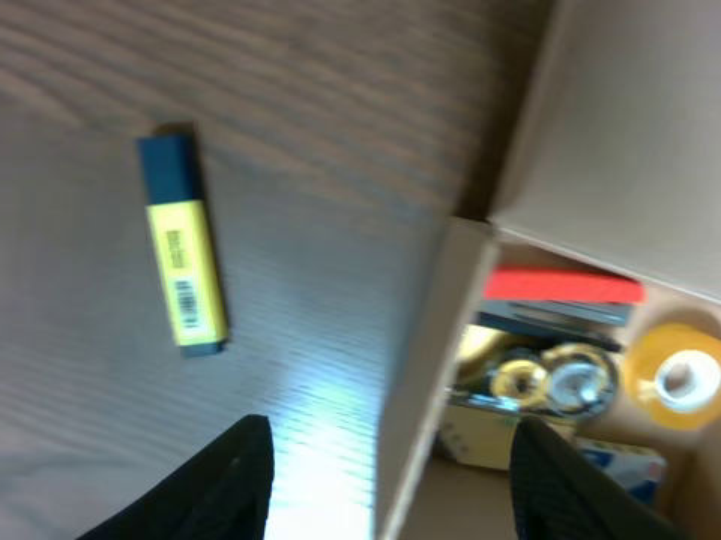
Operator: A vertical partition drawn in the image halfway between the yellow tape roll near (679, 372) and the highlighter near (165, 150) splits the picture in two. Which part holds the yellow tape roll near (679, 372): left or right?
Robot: right
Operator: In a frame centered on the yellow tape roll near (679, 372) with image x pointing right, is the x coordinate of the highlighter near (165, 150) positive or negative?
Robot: negative
